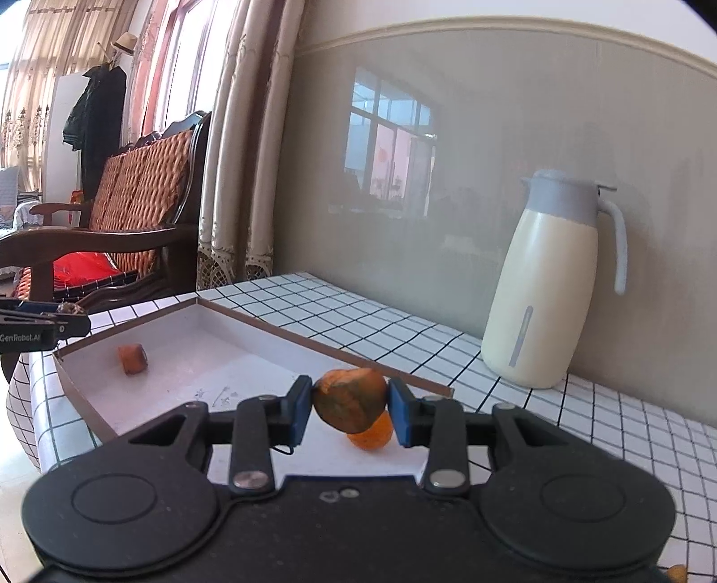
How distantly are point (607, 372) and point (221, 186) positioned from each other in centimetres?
83.0

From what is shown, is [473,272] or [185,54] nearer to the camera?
[473,272]

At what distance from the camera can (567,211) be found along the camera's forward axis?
1.062ft

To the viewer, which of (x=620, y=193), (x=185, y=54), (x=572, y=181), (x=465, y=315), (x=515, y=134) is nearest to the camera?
(x=572, y=181)

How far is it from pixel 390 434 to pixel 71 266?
1121 millimetres

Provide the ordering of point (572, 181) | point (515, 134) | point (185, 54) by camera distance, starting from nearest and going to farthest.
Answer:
point (572, 181)
point (515, 134)
point (185, 54)

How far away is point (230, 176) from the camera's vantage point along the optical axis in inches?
26.41

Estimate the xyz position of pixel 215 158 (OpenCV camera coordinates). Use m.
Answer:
(-0.313, -0.338, 0.671)

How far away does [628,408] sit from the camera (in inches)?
13.28

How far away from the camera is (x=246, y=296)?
0.564 m

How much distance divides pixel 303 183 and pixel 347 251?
0.661 ft

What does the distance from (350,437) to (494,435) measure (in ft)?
0.645

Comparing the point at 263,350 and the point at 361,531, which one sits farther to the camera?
the point at 263,350

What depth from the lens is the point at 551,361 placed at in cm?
36.6

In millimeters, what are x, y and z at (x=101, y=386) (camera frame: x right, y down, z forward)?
(-259, 84, 269)

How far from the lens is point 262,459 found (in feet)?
0.210

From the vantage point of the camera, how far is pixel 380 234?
0.626 metres

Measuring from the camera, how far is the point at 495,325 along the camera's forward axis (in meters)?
0.411

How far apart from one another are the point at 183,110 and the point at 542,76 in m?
1.549

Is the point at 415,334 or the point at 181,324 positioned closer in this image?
the point at 181,324

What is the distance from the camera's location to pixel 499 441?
7.7cm

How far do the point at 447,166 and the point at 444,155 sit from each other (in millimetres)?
22

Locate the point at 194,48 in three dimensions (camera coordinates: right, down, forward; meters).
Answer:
(-0.800, -1.305, 1.178)
